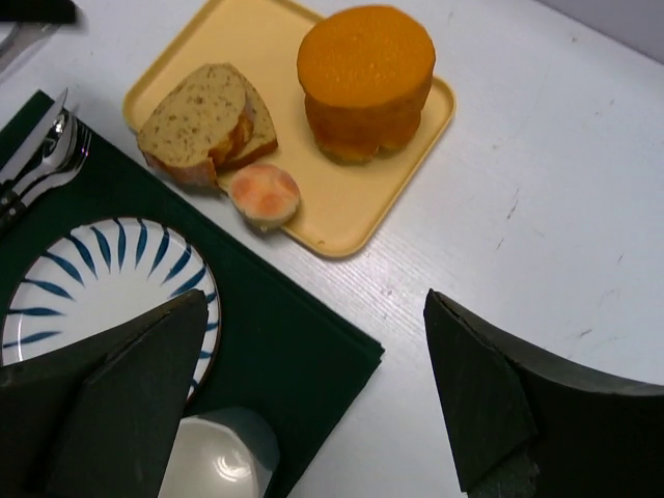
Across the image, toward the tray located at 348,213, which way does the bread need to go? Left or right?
right

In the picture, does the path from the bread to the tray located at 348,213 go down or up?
down

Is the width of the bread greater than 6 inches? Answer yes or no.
no

